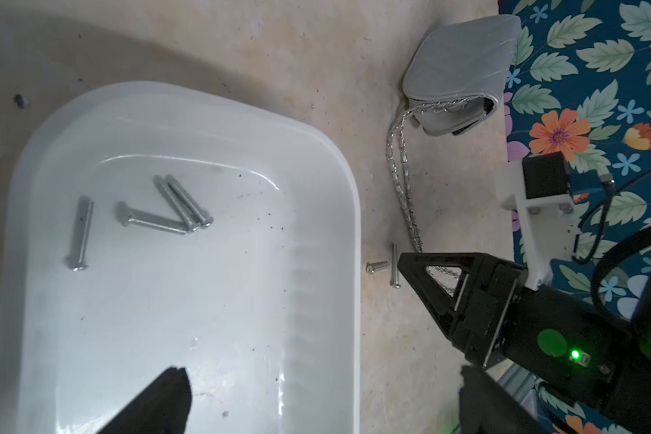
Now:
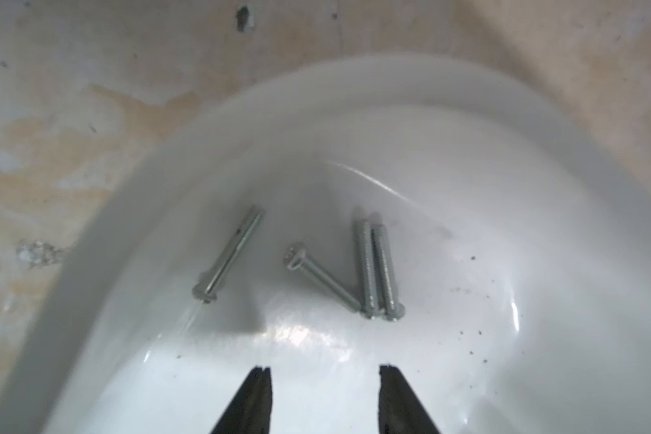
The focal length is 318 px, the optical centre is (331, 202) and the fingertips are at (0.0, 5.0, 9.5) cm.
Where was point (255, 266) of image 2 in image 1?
[103, 233]
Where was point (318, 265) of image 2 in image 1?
[145, 217]
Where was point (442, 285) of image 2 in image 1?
[231, 197]
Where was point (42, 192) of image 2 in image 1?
out of view
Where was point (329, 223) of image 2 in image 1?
[140, 190]
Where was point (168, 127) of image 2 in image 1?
out of view
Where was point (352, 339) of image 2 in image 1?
[189, 247]
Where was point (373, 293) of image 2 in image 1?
[188, 217]
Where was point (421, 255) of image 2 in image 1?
[209, 186]
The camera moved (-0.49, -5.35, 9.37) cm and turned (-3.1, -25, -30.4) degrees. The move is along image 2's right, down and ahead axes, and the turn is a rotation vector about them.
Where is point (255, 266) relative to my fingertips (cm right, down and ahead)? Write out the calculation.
Same point in image 1: (103, 233)
Lens distortion: small
Corrected for the turn = (103, 233) rotated by (3.1, 25, 30.4) degrees = (282, 145)
Disparity in y = 145 − 266 = -121 px
Pixels from centre = 145 − 202 = -57 px
Depth = (focal length × move down − pixels from centre × move ahead) / disparity = (318 × (-5.35) − (-57) × 9.37) / (-121) = (-1701.3 − (-534.09)) / (-121) = -1167.21 / (-121) = 9.6 cm
Right of the camera = (x − centre x) × depth / focal length = (255 − 331) × 9.6 / 318 = -2.3 cm
Down from the camera = (y − centre y) × depth / focal length = (266 − 202) × 9.6 / 318 = 1.9 cm
From the fingertips = (right, down, depth) − fingertips = (-2.3, 1.9, 9.6) − (0.0, 5.0, 9.5) = (-2.3, -3.1, 0.1) cm
Between the fingers? no
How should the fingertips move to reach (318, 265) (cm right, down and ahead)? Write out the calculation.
Same point in image 1: (145, 217)
Lens distortion: small
Corrected for the turn = (145, 217) rotated by (3.1, 25, 30.4) degrees = (315, 149)
Disparity in y = 149 − 265 = -116 px
Pixels from centre = 149 − 202 = -53 px
Depth = (focal length × move down − pixels from centre × move ahead) / disparity = (318 × (-5.35) − (-53) × 9.37) / (-116) = (-1701.3 − (-496.61)) / (-116) = -1204.69 / (-116) = 10.4 cm
Right of the camera = (x − centre x) × depth / focal length = (318 − 331) × 10.4 / 318 = -0.4 cm
Down from the camera = (y − centre y) × depth / focal length = (265 − 202) × 10.4 / 318 = 2.1 cm
From the fingertips = (right, down, depth) − fingertips = (-0.4, 2.1, 10.4) − (0.0, 5.0, 9.5) = (-0.4, -2.9, 0.9) cm
Between the fingers? no
